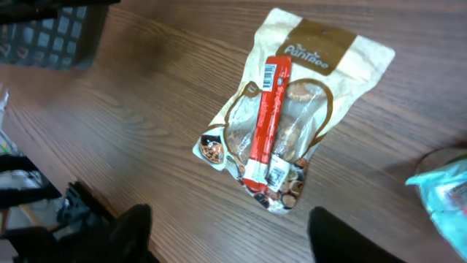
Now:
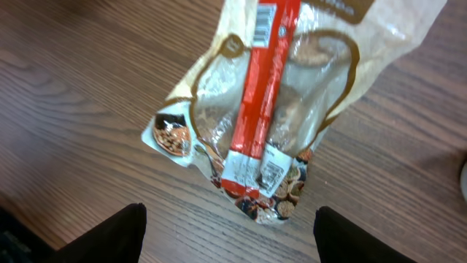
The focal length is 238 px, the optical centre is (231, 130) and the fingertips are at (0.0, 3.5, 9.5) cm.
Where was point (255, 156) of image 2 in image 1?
[264, 162]
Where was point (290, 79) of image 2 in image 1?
[289, 111]
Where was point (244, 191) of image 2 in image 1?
[258, 187]
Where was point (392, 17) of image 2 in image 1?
[355, 68]
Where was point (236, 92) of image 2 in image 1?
[253, 119]
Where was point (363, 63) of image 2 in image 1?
[337, 99]
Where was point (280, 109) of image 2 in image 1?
[281, 131]
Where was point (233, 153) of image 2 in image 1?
[251, 160]
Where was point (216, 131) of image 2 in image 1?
[240, 146]
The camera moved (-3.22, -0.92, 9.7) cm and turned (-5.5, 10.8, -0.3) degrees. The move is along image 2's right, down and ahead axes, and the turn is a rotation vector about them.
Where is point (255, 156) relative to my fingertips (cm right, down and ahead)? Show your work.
Same point in image 1: (264, 162)
Lens distortion: small
Without the rotation = (264, 162) rotated by (5.5, -10.8, 0.3) degrees = (219, 139)
Parallax in x = 219 - 255 = -36 px
Pixels from centre = 219 - 231 = -12 px
Depth = (focal length * move right - pixels from centre * move ahead) / parallax = (238 * (-3.22) - (-12) * 9.7) / (-36) = (-766.36 - (-116.4)) / (-36) = -649.96 / (-36) = 18.1 cm
Right of the camera = (x - centre x) * depth / focal length = (255 - 231) * 18.1 / 238 = 1.8 cm
Down from the camera = (y - centre y) * depth / focal length = (156 - 130) * 18.1 / 238 = 2.0 cm
Offset = (right, down, depth) - fingertips = (1.8, 2.0, 18.1) - (0.0, 3.5, 9.5) = (1.8, -1.5, 8.6) cm
If I closed now, would that point be between the fingertips? no
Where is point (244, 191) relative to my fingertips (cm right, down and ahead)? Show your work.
Same point in image 1: (258, 187)
Lens distortion: small
Without the rotation = (258, 187) rotated by (5.5, -10.8, 0.3) degrees = (213, 163)
Parallax in x = 213 - 244 = -31 px
Pixels from centre = 213 - 231 = -18 px
Depth = (focal length * move right - pixels from centre * move ahead) / parallax = (238 * (-3.22) - (-18) * 9.7) / (-31) = (-766.36 - (-174.6)) / (-31) = -591.76 / (-31) = 19.1 cm
Right of the camera = (x - centre x) * depth / focal length = (244 - 231) * 19.1 / 238 = 1.0 cm
Down from the camera = (y - centre y) * depth / focal length = (191 - 130) * 19.1 / 238 = 4.9 cm
Offset = (right, down, depth) - fingertips = (1.0, 4.9, 19.1) - (0.0, 3.5, 9.5) = (1.0, 1.4, 9.6) cm
If I closed now, would that point be between the fingertips? no
